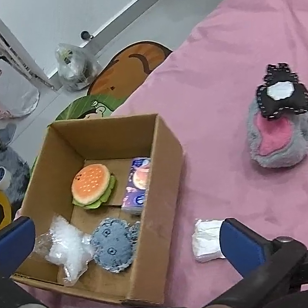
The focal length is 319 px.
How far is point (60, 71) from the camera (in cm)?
128.5
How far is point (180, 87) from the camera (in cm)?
46.2
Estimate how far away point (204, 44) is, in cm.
48.9
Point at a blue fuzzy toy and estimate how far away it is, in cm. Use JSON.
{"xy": [114, 244], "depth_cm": 34.3}
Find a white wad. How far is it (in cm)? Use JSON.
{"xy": [206, 240], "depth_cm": 30.6}
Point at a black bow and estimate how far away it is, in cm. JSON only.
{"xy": [298, 103], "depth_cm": 26.1}
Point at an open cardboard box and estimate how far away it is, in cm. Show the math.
Location: (169, 162)
Edges: (25, 194), (175, 214)
Size in pixels = sqrt((175 - 25)^2 + (214 - 194)^2) = 151 px
Real size ≈ 17.0 cm
Depth = focal length * real size / size in pixels = 319 * 17.0 / 151 = 35.9 cm
